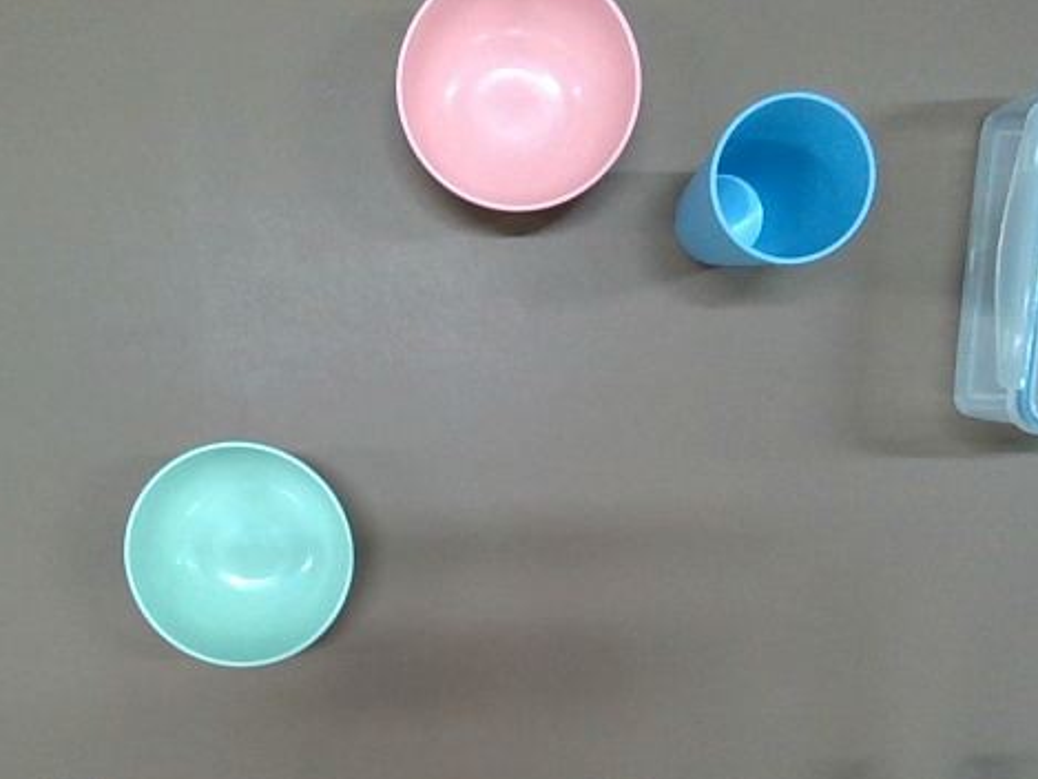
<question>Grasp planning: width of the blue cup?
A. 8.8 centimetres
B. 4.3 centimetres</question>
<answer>A</answer>
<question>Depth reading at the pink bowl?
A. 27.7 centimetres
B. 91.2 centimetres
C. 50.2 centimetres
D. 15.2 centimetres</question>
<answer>C</answer>
